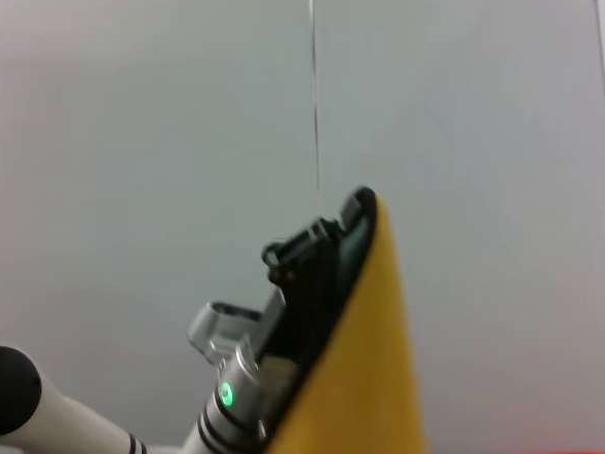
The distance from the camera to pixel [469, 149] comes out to 79.9 cm.
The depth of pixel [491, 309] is 76.1 cm.
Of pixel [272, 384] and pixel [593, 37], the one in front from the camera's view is pixel [272, 384].
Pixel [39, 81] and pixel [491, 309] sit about 59.9 cm from each other.
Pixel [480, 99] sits 81.6 cm from the camera.
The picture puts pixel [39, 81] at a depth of 72.4 cm.
